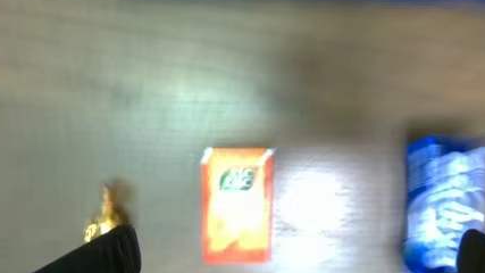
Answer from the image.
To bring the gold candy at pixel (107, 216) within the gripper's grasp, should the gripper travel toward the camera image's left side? Yes.
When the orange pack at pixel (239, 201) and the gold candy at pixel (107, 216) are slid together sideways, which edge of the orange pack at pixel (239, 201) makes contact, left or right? Left.
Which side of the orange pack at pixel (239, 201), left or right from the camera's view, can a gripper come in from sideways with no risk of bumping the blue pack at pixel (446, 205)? Left.
